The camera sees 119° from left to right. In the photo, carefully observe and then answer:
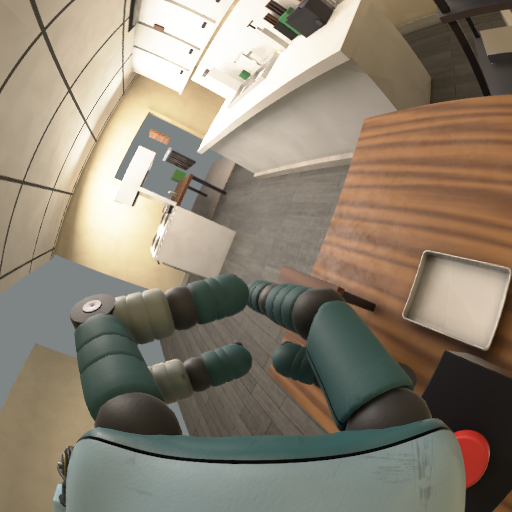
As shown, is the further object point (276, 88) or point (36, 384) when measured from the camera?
point (36, 384)

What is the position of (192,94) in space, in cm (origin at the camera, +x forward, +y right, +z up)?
(392.1, -121.8, 309.7)

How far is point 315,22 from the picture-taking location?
109.3cm

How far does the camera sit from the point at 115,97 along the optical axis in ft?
9.85

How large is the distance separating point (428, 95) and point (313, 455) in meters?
2.25

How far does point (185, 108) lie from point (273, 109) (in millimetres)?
3137

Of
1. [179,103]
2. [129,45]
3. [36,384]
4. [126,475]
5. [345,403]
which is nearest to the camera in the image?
[126,475]

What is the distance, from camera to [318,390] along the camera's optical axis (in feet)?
1.82

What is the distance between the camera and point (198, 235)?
3.17 metres

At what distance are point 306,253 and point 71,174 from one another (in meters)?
3.54

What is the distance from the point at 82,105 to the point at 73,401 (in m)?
4.34

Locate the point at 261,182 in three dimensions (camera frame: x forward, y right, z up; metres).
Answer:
(3.303, 0.076, 1.015)

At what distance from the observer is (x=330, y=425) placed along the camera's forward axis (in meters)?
0.48

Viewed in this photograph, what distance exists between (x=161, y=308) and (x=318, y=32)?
1890 mm

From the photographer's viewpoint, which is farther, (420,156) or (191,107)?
(191,107)

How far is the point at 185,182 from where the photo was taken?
4.15 m

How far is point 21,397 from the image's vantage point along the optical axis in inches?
81.17

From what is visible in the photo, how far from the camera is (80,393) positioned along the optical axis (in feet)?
9.95

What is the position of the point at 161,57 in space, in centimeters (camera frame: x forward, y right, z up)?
(248.6, -132.3, 277.9)

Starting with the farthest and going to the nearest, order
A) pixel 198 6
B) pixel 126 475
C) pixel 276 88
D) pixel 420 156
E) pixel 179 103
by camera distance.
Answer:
pixel 179 103 > pixel 198 6 > pixel 276 88 > pixel 420 156 > pixel 126 475

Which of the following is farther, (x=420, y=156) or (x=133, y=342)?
(x=420, y=156)

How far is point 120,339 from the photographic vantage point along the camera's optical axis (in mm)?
57

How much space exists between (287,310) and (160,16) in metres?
3.29
